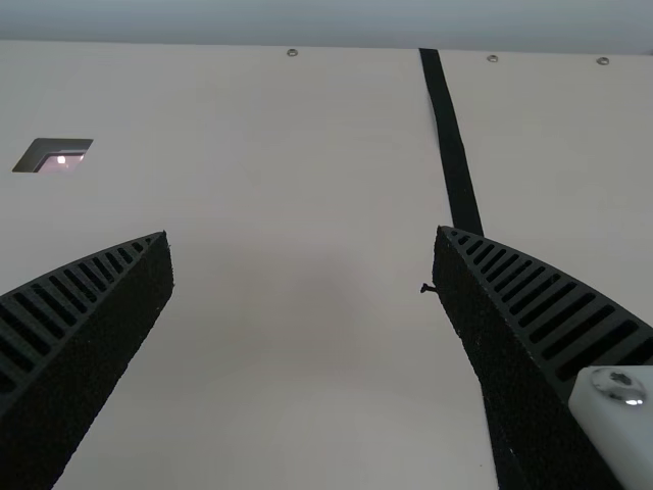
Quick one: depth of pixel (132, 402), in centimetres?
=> 25.9 centimetres
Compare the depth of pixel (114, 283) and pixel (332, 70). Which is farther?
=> pixel (332, 70)
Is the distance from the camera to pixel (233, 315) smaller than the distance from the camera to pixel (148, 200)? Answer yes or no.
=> yes
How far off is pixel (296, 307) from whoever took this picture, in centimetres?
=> 29.9 centimetres
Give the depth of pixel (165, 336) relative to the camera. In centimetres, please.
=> 28.6 centimetres
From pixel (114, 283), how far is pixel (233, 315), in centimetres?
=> 20.8 centimetres
